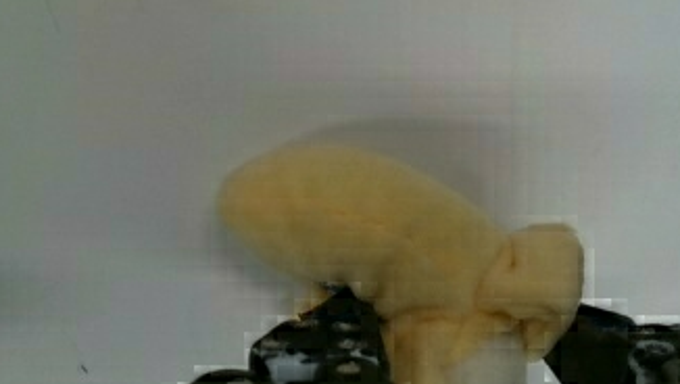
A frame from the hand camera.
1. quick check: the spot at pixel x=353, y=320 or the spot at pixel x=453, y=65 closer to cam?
spot at pixel x=353, y=320
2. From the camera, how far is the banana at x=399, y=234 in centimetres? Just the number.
15.9
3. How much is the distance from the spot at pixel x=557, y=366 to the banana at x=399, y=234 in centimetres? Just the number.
5.1
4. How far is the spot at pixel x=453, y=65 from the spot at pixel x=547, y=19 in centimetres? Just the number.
2.7
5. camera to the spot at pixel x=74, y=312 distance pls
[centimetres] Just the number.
17.7
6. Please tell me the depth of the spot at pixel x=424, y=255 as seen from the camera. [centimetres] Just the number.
15.8
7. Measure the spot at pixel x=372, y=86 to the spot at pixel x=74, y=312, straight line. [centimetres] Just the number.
10.3
